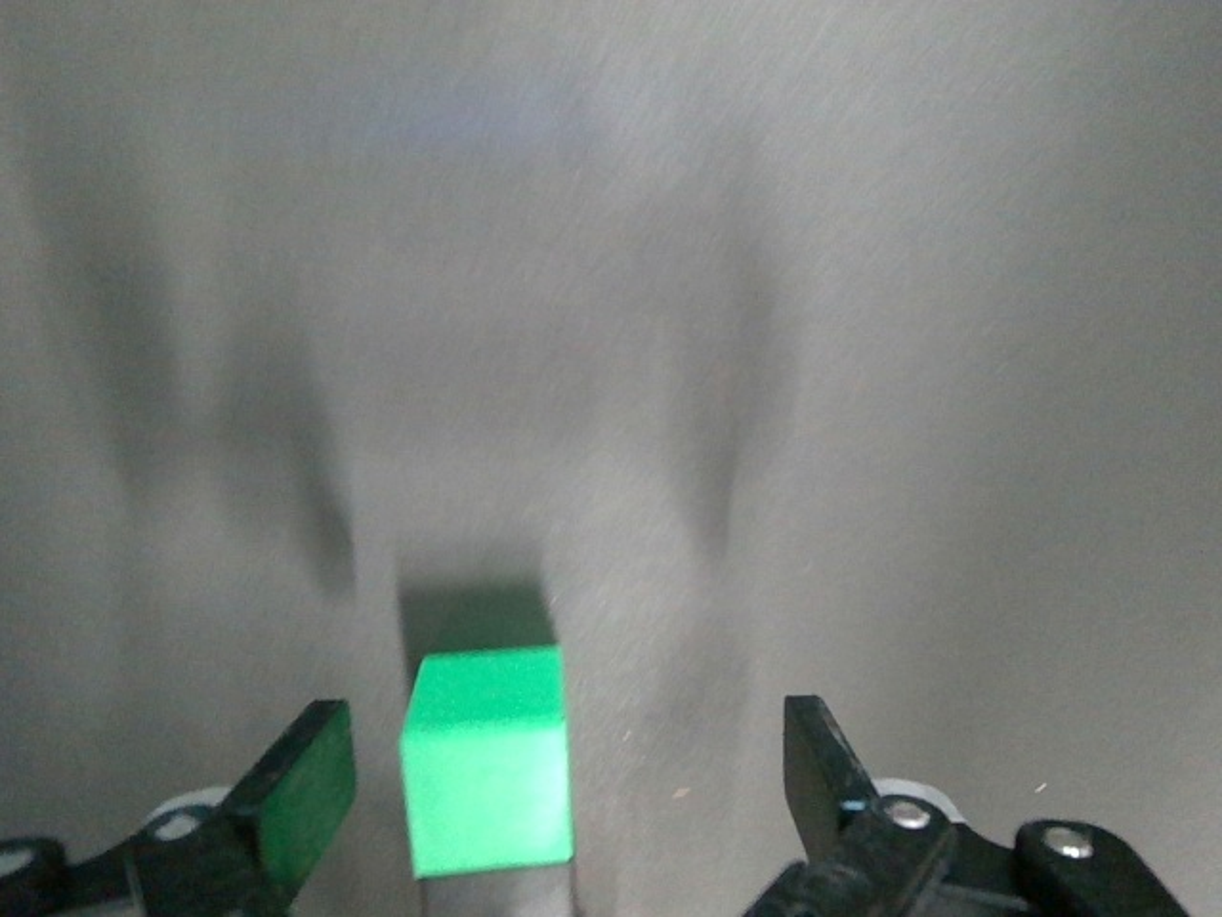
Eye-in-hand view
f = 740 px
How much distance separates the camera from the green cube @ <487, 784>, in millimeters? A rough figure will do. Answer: 159 mm or so.
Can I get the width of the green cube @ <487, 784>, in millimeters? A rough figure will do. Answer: It's about 36 mm across.
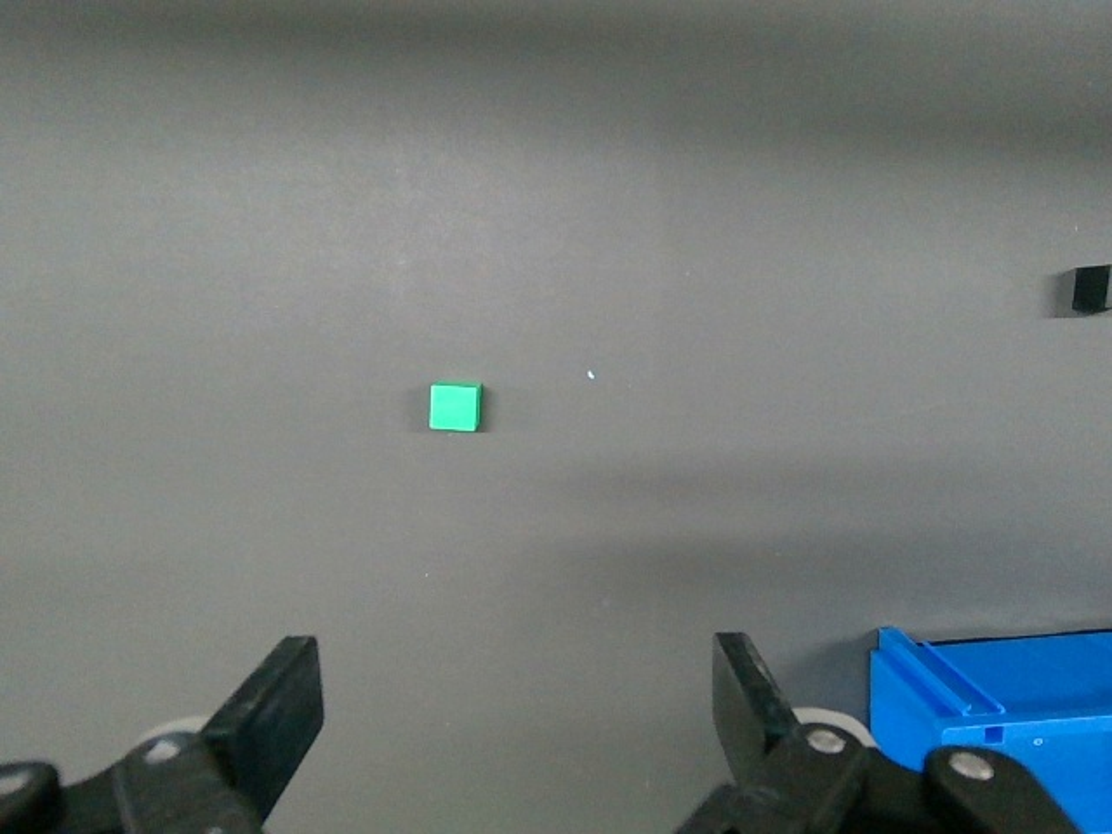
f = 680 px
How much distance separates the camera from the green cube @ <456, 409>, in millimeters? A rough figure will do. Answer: 549 mm or so.
